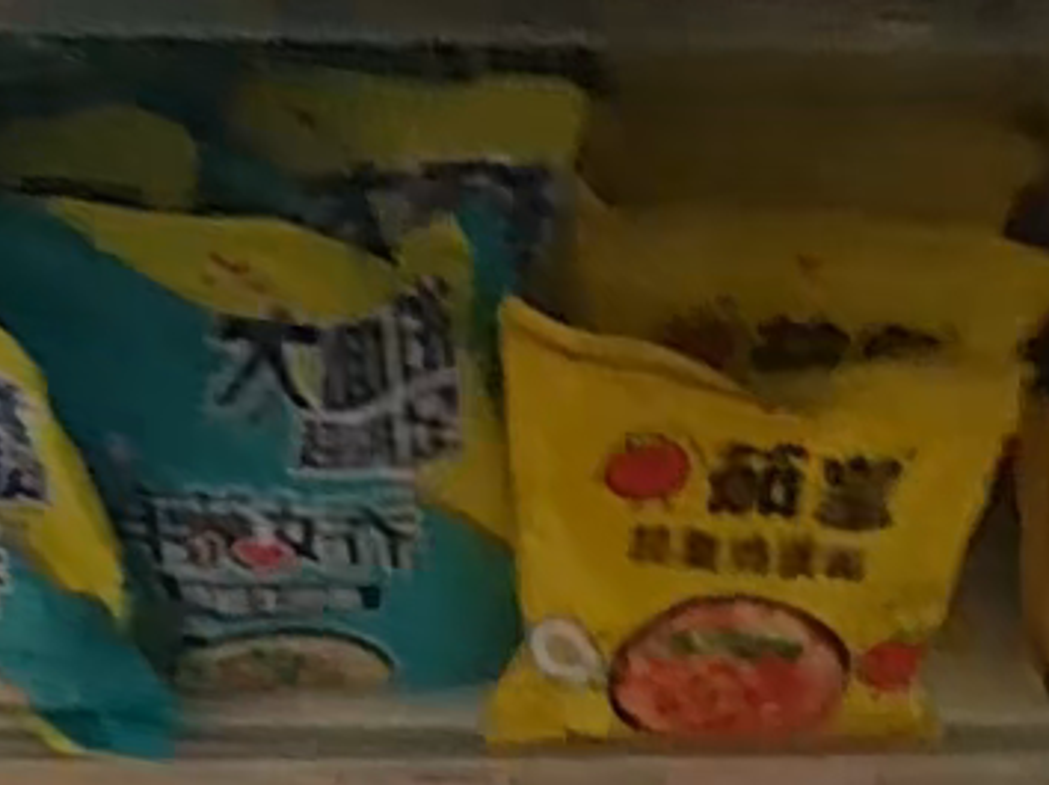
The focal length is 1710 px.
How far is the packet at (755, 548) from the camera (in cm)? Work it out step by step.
Opposite edges: (505, 420), (1018, 420)
Physical size: about 15.1 cm
Size in the image = 1018 - 505 = 513 px
Depth = focal length * physical size / size in the image = 1710 * 15.1 / 513 = 50.3 cm
